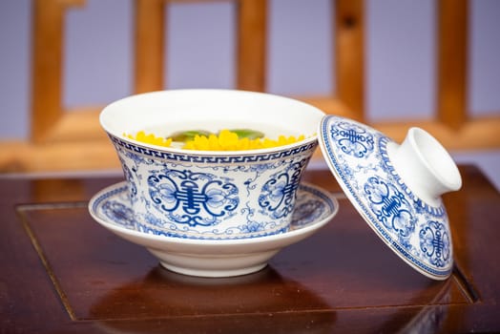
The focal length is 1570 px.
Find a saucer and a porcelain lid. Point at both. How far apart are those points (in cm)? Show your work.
Saucer: pixel (211, 250), depth ≈ 70.1 cm
Porcelain lid: pixel (396, 188), depth ≈ 71.2 cm
Gap across the image ≈ 8.8 cm
Depth gap = 71.2 − 70.1 = 1.1 cm
Straight-line distance = √(gap across the image² + depth gap²) = √(8.8² + 1.1²) = 8.9 cm
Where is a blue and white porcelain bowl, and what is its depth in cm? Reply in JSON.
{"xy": [213, 174], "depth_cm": 69.4}
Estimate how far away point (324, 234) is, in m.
0.790
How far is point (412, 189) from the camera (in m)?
0.715
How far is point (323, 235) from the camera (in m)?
0.788
